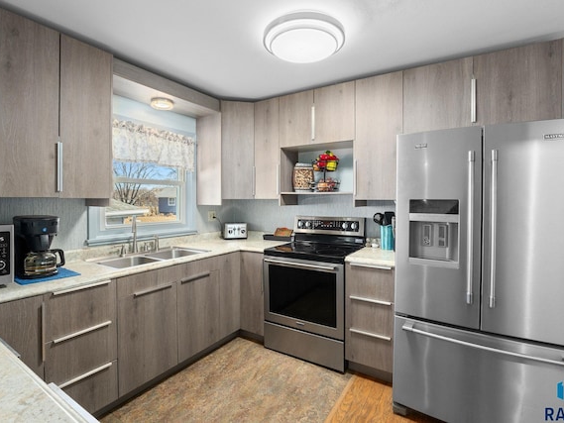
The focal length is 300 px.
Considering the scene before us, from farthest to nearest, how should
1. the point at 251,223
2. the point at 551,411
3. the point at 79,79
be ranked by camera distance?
the point at 251,223 → the point at 79,79 → the point at 551,411

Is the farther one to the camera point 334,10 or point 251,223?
point 251,223

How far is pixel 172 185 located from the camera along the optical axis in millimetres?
3002

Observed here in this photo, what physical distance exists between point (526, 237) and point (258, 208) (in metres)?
2.48

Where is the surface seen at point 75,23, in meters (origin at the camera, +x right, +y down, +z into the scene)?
(-1.23, -1.12, 1.76)

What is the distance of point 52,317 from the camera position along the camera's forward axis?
1531 millimetres

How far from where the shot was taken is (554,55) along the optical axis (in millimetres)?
1961

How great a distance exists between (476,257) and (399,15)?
141 cm

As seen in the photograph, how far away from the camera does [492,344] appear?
1.66m

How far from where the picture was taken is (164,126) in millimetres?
2850

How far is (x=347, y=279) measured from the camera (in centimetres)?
231

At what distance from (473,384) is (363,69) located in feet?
7.42

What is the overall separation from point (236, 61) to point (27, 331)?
2126mm

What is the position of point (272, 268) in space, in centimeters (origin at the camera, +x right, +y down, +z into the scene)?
(-9, 50, 265)

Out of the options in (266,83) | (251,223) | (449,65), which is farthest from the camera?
(251,223)

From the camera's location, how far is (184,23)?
5.85 ft

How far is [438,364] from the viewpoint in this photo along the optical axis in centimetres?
180

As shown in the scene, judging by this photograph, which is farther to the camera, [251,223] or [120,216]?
[251,223]

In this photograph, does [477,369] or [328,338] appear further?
[328,338]

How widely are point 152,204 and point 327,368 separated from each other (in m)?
2.09

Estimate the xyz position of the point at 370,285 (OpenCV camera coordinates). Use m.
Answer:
(0.64, 0.54, 2.23)

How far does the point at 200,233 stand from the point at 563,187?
2.85 meters

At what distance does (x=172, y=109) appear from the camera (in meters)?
2.88
